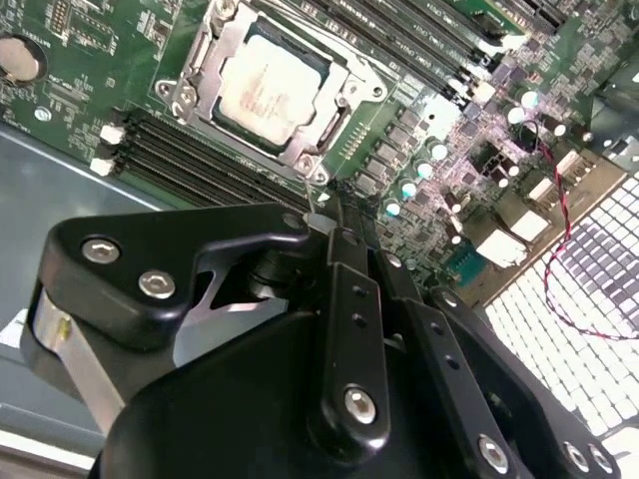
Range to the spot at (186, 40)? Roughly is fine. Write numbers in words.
One hundred ninety millimetres.
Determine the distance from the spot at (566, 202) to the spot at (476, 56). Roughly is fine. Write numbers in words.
Ninety-one millimetres.
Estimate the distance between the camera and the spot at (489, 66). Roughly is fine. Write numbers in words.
One hundred eighty millimetres.
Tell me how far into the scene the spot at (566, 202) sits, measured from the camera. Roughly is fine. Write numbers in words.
Two hundred nine millimetres.
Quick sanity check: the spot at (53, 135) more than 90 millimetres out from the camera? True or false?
True.
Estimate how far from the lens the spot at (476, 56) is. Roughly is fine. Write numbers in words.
One hundred eighty-seven millimetres.
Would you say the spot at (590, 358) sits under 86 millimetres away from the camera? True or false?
False.
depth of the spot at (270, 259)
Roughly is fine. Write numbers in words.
One hundred seven millimetres.
